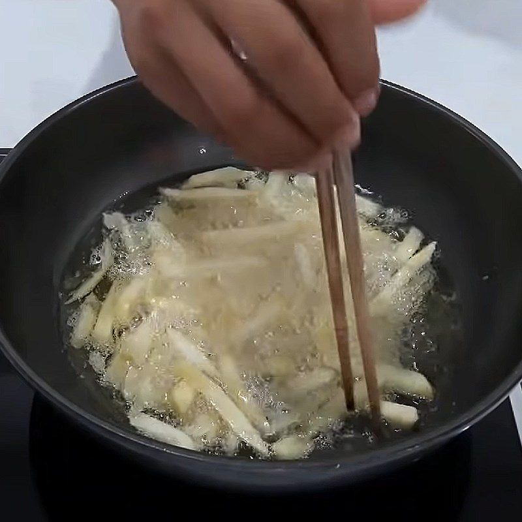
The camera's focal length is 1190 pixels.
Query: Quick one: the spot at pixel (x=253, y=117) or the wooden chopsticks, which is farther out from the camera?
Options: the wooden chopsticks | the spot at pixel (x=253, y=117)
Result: the wooden chopsticks
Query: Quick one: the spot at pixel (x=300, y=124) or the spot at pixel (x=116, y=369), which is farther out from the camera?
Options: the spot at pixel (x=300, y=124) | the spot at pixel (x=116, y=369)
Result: the spot at pixel (x=116, y=369)
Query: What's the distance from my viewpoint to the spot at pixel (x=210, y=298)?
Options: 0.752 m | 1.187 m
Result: 0.752 m
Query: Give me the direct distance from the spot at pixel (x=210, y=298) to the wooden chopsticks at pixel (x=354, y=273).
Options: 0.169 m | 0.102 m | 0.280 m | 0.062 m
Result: 0.169 m
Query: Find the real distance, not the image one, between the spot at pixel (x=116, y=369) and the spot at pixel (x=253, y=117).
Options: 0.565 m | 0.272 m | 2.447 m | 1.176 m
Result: 0.272 m
